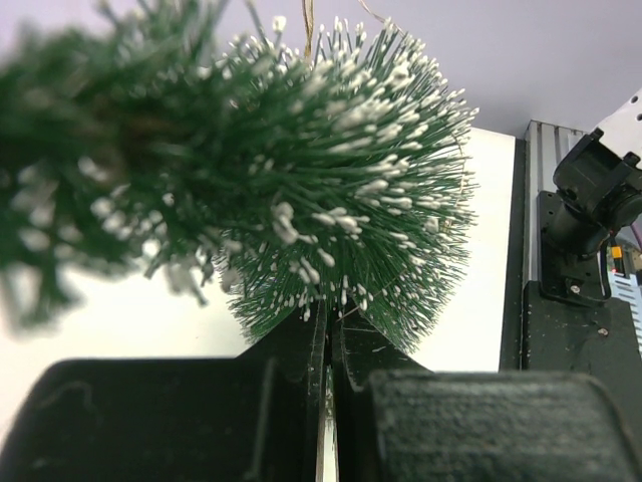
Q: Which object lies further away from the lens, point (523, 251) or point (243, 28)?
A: point (243, 28)
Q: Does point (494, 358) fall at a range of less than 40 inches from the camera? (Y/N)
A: Y
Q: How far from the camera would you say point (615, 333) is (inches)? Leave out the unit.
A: 16.7
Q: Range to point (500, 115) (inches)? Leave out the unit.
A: 29.1
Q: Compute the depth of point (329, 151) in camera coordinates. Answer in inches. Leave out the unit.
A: 3.7
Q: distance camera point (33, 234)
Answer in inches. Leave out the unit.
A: 2.9
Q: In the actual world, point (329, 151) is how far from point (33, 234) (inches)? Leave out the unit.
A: 2.5
